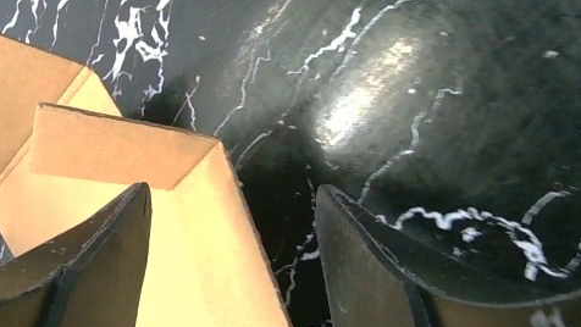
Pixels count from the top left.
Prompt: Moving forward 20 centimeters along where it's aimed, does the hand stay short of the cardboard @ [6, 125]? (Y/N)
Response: N.

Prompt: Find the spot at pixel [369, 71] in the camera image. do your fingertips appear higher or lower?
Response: Lower.

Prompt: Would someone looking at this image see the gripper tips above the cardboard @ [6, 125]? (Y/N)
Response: N.

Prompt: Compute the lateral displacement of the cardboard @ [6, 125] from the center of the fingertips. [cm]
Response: 12.0 left

